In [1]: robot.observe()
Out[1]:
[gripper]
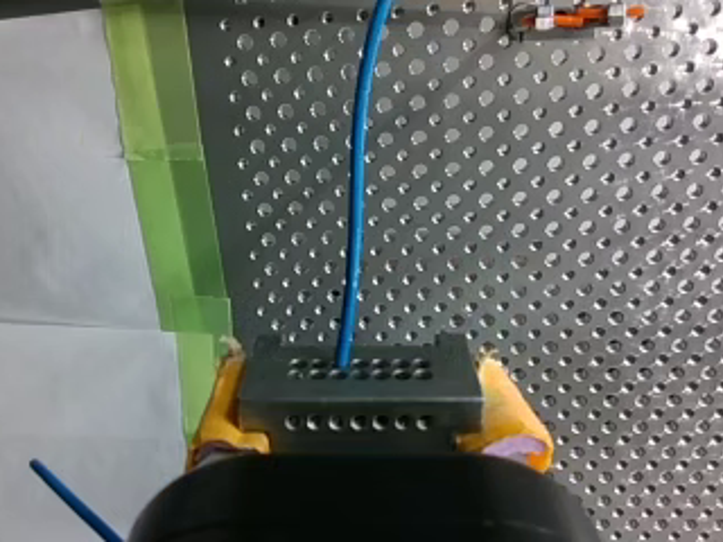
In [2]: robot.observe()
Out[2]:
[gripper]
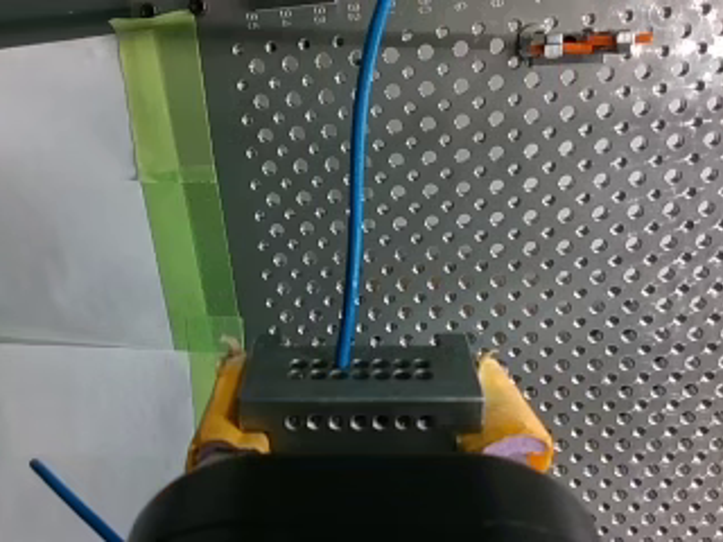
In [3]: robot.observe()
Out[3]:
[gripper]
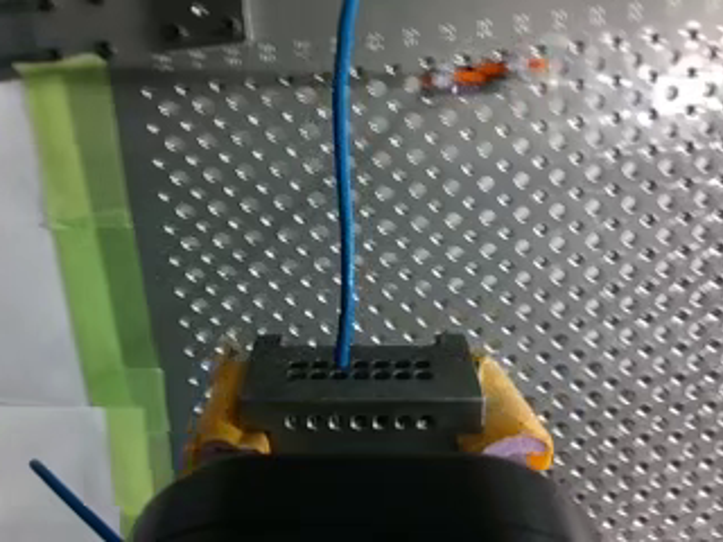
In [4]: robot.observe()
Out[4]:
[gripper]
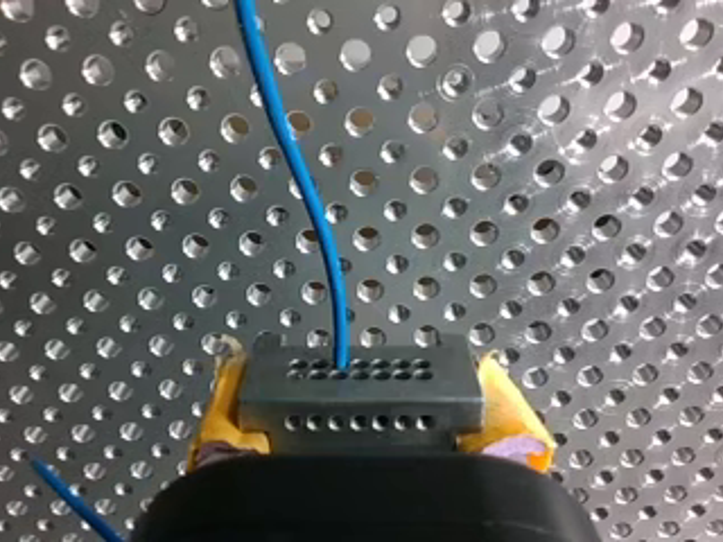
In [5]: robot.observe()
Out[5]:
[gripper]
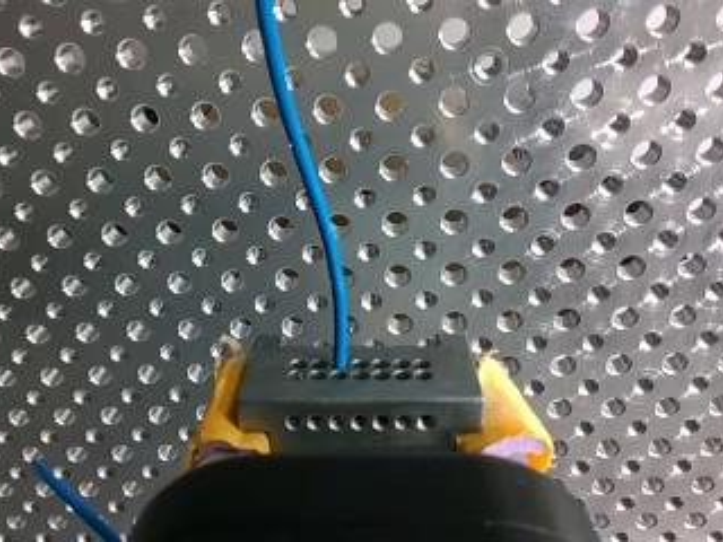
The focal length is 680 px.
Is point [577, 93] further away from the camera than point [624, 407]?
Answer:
no
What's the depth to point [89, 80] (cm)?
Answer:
21.9
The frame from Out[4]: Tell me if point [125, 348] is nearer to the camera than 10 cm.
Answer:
no
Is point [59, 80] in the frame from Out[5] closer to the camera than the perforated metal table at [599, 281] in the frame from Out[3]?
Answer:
yes
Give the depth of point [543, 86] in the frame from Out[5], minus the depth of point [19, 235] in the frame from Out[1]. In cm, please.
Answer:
-24.7
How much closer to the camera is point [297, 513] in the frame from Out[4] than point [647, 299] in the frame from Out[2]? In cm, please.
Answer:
35.3
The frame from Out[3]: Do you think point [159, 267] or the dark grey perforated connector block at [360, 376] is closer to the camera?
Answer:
dark grey perforated connector block at [360, 376]
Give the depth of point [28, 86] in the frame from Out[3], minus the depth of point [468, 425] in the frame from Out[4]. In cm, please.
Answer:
28.2
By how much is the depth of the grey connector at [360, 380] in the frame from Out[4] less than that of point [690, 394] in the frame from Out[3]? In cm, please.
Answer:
30.7
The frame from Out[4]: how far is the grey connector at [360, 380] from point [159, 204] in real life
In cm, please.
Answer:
13.9
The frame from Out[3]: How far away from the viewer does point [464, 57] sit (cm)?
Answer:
38.2
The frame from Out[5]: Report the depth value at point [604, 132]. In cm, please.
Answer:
21.9
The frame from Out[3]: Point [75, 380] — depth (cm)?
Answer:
44.0
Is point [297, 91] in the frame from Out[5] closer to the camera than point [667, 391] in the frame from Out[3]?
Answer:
yes
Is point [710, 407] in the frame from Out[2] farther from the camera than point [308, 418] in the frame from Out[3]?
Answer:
yes
